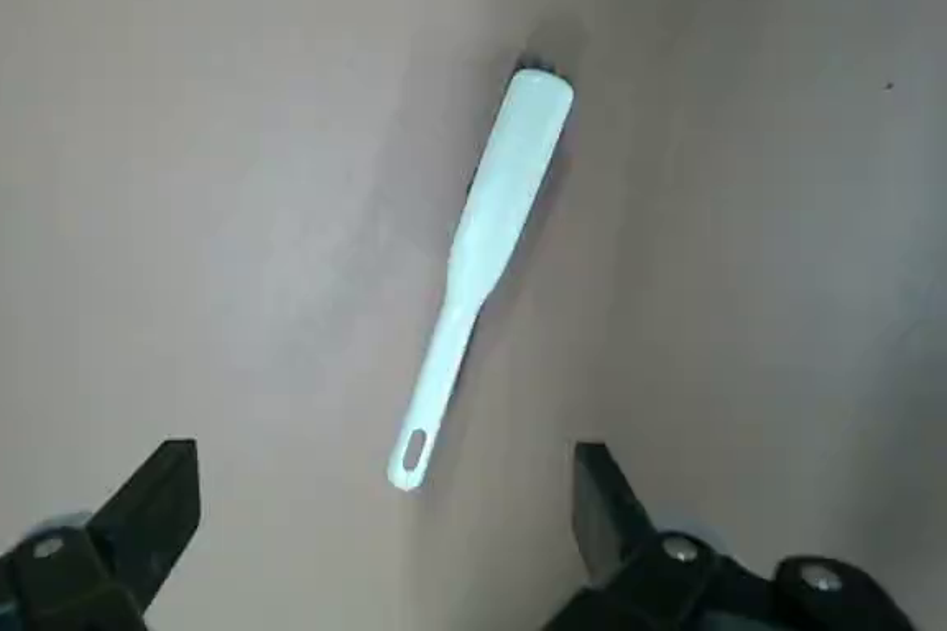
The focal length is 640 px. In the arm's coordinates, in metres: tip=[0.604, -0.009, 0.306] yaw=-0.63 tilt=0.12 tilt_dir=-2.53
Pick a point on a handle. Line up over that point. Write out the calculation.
Handle: at (451, 334)
Spot straight below the gripper: (436, 213)
Error right in the image ≈ 0.012 m
Error up in the image ≈ -0.071 m
Image right, in the arm's axes = (cos(yaw), sin(yaw)) = (cos(-0.63), sin(-0.63)) = (0.808, -0.589)
Image up, in the arm's axes = (-sin(yaw), cos(yaw)) = (0.589, 0.808)
Move = error right × image right + error up × image up = 0.012 × (0.808, -0.589) + (-0.071) × (0.589, 0.808) = (-0.032, -0.064) m
Target = tip + move = (0.604, -0.009) + (-0.032, -0.064) = (0.572, -0.073) m
Length of the move = √((-0.032)² + (-0.064)²) = 0.072 m
Lined up to begin with (within 0.02 m)? 0.072 ≥ 0.02, so no
